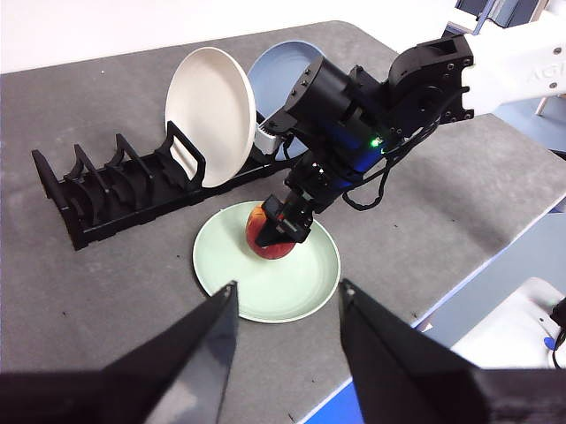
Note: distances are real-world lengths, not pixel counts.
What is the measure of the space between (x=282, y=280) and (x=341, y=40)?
2.667 ft

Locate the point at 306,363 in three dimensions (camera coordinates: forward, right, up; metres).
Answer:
(0.478, 0.020, -0.180)

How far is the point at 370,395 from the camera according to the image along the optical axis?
0.10 m

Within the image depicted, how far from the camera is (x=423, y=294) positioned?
579mm

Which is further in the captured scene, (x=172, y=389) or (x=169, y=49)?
(x=169, y=49)

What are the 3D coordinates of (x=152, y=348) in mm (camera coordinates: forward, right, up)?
(88, -30, -30)

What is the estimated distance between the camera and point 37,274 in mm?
490

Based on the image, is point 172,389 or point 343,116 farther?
point 343,116

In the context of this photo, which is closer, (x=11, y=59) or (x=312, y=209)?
(x=312, y=209)

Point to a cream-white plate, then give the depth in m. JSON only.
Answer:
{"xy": [213, 105], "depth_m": 0.613}

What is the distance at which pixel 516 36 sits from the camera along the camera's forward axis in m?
0.35

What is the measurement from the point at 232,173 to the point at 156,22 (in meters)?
0.50

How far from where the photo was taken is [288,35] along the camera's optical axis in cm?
106.4

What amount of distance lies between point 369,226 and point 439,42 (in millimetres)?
340

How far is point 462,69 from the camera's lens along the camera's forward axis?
1.140 ft

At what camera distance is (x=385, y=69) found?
1.04 metres

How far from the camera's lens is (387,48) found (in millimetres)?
1124

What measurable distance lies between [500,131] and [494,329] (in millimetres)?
543
